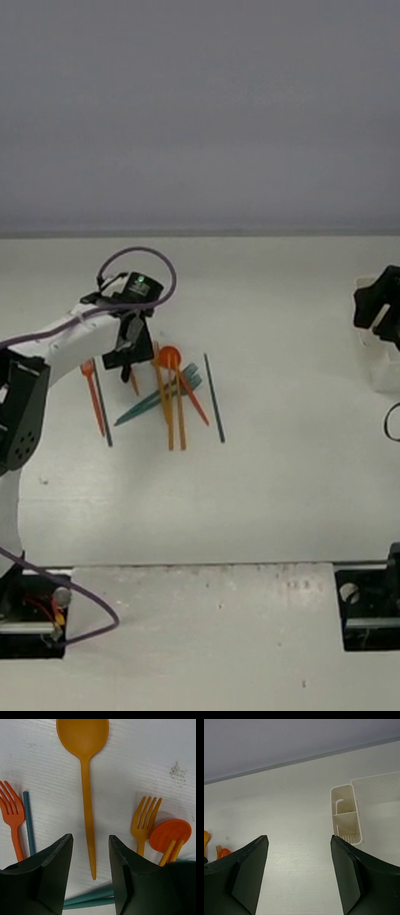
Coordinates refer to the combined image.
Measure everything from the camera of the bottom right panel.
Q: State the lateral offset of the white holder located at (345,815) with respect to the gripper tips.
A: 3.3 inches to the right, roughly.
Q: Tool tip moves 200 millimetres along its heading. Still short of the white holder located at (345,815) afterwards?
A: No.
